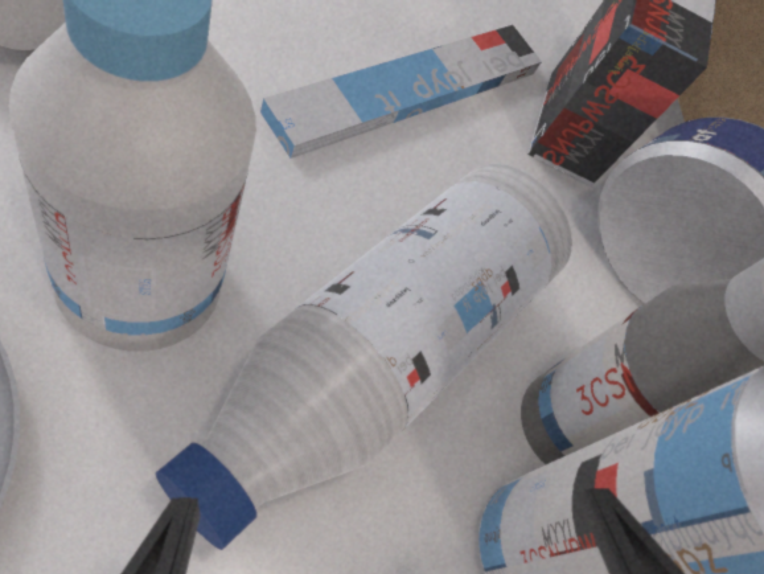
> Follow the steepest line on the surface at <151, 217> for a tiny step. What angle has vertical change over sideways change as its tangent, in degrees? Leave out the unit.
90
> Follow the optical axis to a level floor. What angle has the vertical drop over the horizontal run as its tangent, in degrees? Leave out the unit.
58
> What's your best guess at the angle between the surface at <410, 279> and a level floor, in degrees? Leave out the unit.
13
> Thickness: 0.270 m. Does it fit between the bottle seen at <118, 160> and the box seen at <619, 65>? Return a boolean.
False
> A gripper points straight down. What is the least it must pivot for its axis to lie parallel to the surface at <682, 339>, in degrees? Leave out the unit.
23
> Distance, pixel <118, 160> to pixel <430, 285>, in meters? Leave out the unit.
0.106
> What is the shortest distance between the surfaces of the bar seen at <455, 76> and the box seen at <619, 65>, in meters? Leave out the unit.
0.009
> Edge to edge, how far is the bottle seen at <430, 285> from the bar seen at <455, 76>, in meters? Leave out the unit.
0.052
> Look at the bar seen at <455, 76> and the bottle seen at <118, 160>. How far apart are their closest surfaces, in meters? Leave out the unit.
0.055
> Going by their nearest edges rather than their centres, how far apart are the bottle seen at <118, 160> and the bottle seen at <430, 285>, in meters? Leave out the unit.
0.023
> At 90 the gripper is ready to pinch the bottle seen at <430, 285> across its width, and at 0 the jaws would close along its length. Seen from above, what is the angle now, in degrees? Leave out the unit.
44
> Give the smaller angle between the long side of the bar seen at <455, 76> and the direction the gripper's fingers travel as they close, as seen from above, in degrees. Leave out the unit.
32
